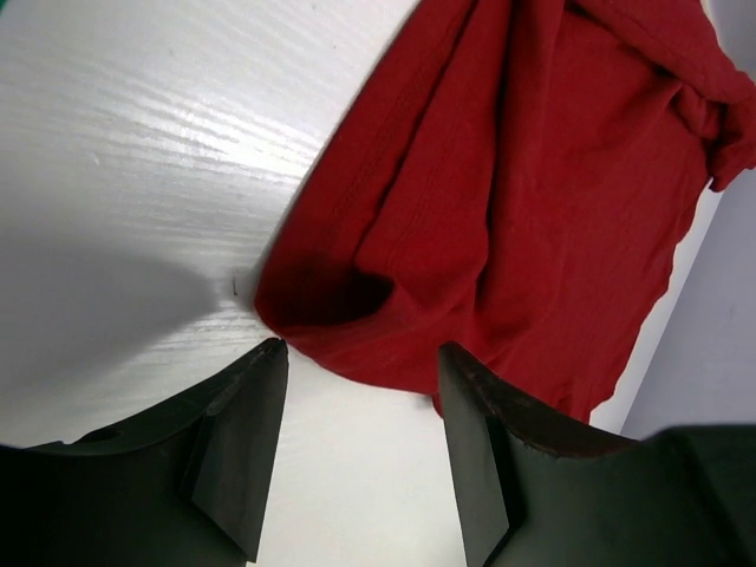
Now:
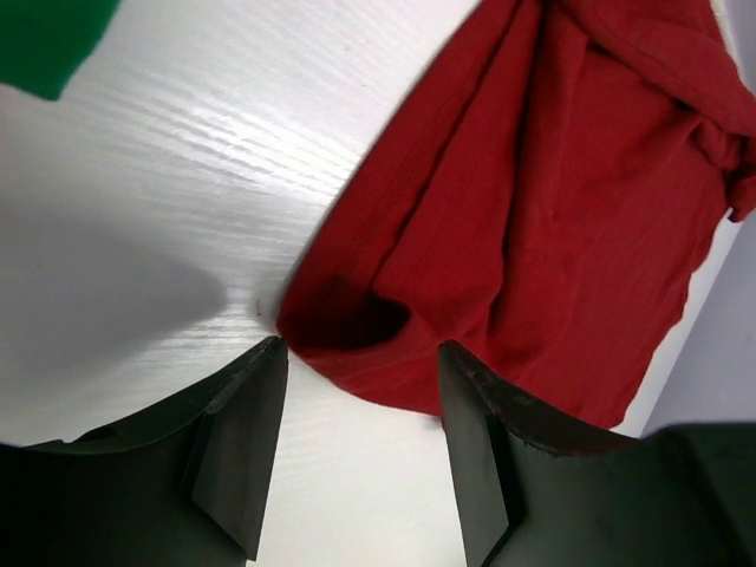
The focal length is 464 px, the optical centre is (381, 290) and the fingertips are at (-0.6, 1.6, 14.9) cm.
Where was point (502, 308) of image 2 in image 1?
[489, 282]
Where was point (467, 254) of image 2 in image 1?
[450, 226]
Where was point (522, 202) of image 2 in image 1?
[505, 171]
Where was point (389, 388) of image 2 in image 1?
[376, 366]
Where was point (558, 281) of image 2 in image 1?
[544, 253]
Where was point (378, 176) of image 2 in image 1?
[354, 145]
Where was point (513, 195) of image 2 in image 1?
[495, 164]
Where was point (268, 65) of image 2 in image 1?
[229, 23]
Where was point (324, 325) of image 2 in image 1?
[305, 303]
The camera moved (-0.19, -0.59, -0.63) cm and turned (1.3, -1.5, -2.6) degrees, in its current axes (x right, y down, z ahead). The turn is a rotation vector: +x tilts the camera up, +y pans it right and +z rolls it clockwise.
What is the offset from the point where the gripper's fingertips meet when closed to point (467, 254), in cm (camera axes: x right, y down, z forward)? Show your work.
In image 1: (450, 226)
Lens distortion: small
With the camera's turn undone = (450, 226) rotated by (-1.3, 1.5, 2.6) degrees = (465, 240)
Shift in y = 240 - 254 = -14 px
Pixels from centre = 240 - 290 = -50 px
Depth = (focal length * move down - pixels from centre * move ahead) / shift = (464 * (-0.59) - (-50) * (-0.63)) / (-14) = (-273.76 - 31.5) / (-14) = -305.26 / (-14) = 21.8 cm
Right of the camera = (x - centre x) * depth / focal length = (467 - 381) * 21.8 / 464 = 4.0 cm
Down from the camera = (y - centre y) * depth / focal length = (254 - 290) * 21.8 / 464 = -1.7 cm
From the fingertips = (right, down, depth) - fingertips = (4.0, -1.7, 21.8) - (-0.6, 1.6, 14.9) = (4.6, -3.3, 6.9) cm
Would closing now pinch that exact spot? no
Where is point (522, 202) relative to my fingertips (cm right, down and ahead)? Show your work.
In image 1: (505, 171)
Lens distortion: small
With the camera's turn undone = (505, 171) rotated by (-1.3, 1.5, 2.6) degrees = (522, 187)
Shift in y = 187 - 202 = -15 px
Pixels from centre = 187 - 290 = -103 px
Depth = (focal length * move down - pixels from centre * move ahead) / shift = (464 * (-0.59) - (-103) * (-0.63)) / (-15) = (-273.76 - 64.89) / (-15) = -338.65 / (-15) = 22.6 cm
Right of the camera = (x - centre x) * depth / focal length = (522 - 381) * 22.6 / 464 = 6.9 cm
Down from the camera = (y - centre y) * depth / focal length = (202 - 290) * 22.6 / 464 = -4.3 cm
From the fingertips = (right, down, depth) - fingertips = (6.9, -4.3, 22.6) - (-0.6, 1.6, 14.9) = (7.5, -5.9, 7.7) cm
Would closing now pinch that exact spot? no
